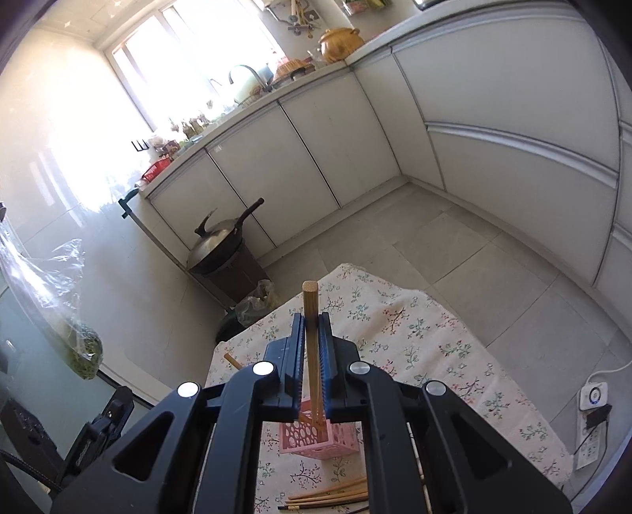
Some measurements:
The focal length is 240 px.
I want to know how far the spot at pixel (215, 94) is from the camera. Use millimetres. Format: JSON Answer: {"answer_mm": 1277}
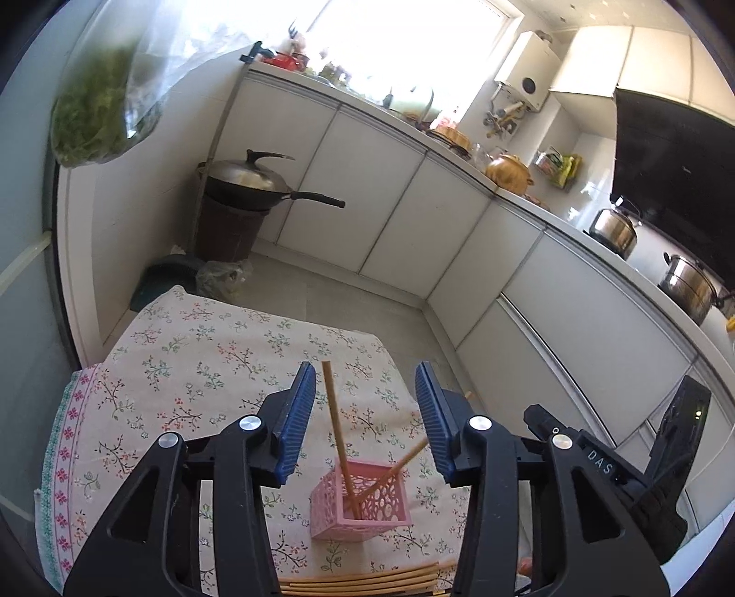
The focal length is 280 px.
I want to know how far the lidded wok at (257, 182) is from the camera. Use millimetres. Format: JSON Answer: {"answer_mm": 754}
